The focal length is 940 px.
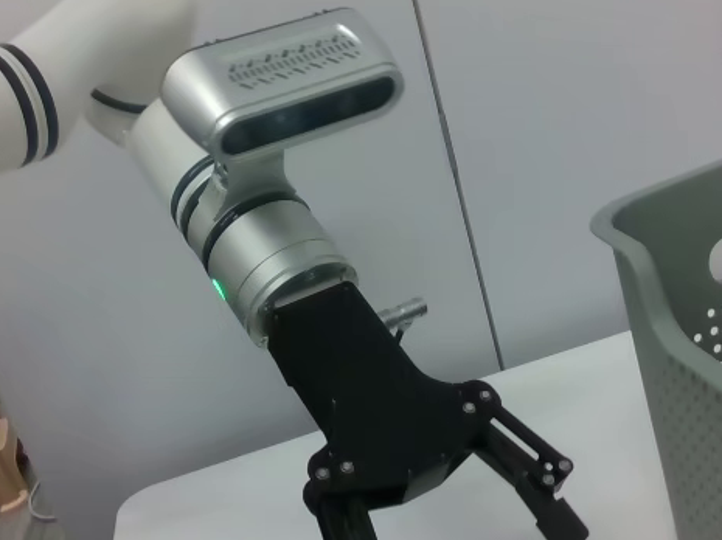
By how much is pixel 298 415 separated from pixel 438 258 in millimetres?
173

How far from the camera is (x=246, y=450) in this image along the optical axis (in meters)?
0.775

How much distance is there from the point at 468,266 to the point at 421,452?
0.384 meters

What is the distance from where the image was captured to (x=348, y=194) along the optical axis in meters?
0.730

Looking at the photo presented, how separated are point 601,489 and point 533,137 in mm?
289

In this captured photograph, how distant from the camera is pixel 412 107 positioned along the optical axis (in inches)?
28.28

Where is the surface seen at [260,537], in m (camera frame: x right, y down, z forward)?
(-0.068, 0.180, 0.626)

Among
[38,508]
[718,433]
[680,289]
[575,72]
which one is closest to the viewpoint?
[718,433]

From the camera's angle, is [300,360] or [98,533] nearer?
[300,360]

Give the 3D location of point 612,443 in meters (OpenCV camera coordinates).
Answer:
(0.164, 0.113, 0.619)

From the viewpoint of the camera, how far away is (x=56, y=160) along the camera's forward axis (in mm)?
684

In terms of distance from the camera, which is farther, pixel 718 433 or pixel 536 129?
pixel 536 129

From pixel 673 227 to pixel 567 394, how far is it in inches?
9.42

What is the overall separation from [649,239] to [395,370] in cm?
15.4

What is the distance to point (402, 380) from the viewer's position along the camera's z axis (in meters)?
0.411

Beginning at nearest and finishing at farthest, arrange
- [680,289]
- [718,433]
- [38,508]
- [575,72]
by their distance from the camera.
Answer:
[718,433], [680,289], [575,72], [38,508]

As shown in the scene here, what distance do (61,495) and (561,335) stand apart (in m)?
0.439

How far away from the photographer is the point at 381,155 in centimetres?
72.5

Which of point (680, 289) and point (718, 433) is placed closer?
point (718, 433)

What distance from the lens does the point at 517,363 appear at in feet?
2.608

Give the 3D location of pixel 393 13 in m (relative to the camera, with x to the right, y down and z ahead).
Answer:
(0.023, -0.186, 0.695)

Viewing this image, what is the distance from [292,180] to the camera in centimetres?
72.1

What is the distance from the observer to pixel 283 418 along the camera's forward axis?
0.773m
